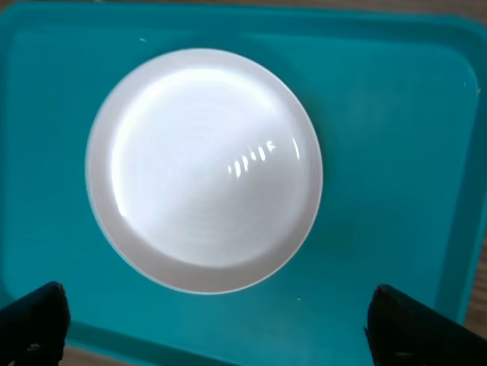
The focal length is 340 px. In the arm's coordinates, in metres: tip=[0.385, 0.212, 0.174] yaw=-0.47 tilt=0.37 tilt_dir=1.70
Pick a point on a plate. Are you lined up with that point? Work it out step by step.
Plate: pixel (204, 165)
Spot straight below the gripper: (267, 194)
Gap right in the picture ~ -0.051 m
Gap up in the picture ~ 0.021 m
Picture right, in the arm's axes = (cos(yaw), sin(yaw)) = (cos(-0.47), sin(-0.47)) = (0.892, -0.453)
Picture up, in the arm's axes = (-sin(yaw), cos(yaw)) = (0.453, 0.892)
Move = gap right * picture right + gap up * picture up = -0.051 * (0.892, -0.453) + 0.021 * (0.453, 0.892) = (-0.036, 0.042) m
New position = tip + move = (0.385, 0.212) + (-0.036, 0.042) = (0.349, 0.254) m
Distance to move = sqrt((-0.036)**2 + 0.042**2) = 0.055 m
Lined up (within 0.02 m)? 0.055 >= 0.02, so no
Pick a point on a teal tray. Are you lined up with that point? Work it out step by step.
Teal tray: pixel (401, 78)
Spot straight below the gripper: (267, 194)
Gap right in the picture ~ 0.092 m
Gap up in the picture ~ 0.086 m
Picture right, in the arm's axes = (cos(yaw), sin(yaw)) = (cos(-0.47), sin(-0.47)) = (0.892, -0.453)
Picture up, in the arm's axes = (-sin(yaw), cos(yaw)) = (0.453, 0.892)
Move = gap right * picture right + gap up * picture up = 0.092 * (0.892, -0.453) + 0.086 * (0.453, 0.892) = (0.121, 0.035) m
New position = tip + move = (0.385, 0.212) + (0.121, 0.035) = (0.506, 0.247) m
Distance to move = sqrt(0.121**2 + 0.035**2) = 0.126 m
Lined up (within 0.02 m)? 0.126 >= 0.02, so no
